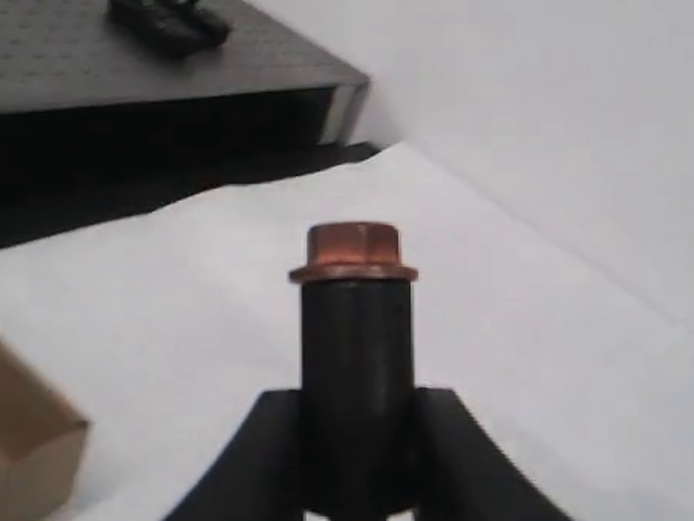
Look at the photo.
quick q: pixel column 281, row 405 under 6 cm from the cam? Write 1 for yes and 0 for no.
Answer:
0
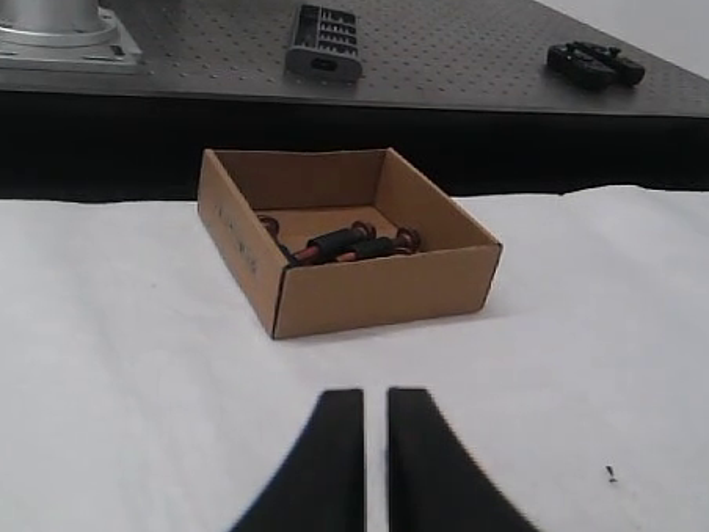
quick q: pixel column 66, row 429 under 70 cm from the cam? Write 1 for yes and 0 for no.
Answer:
1
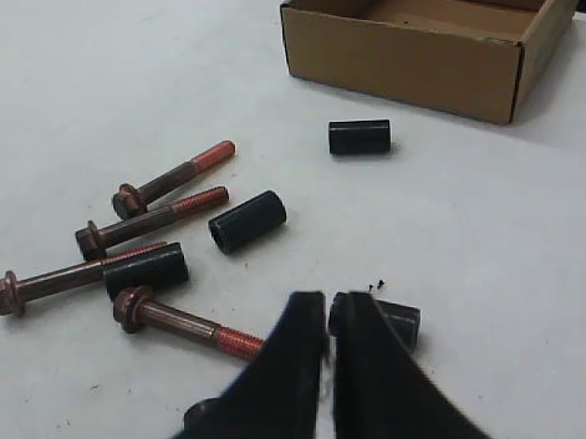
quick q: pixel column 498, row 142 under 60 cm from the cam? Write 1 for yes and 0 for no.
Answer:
1
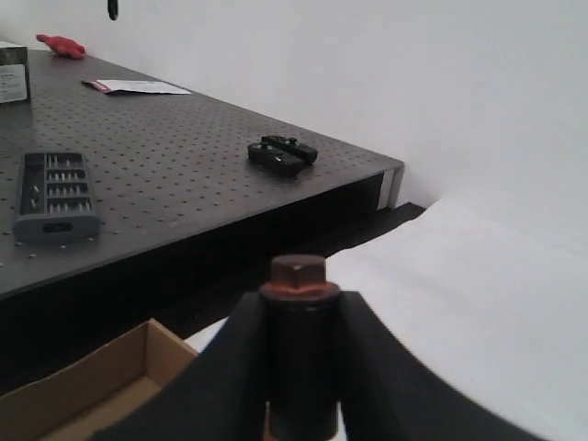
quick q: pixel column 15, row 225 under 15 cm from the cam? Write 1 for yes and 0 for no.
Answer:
0
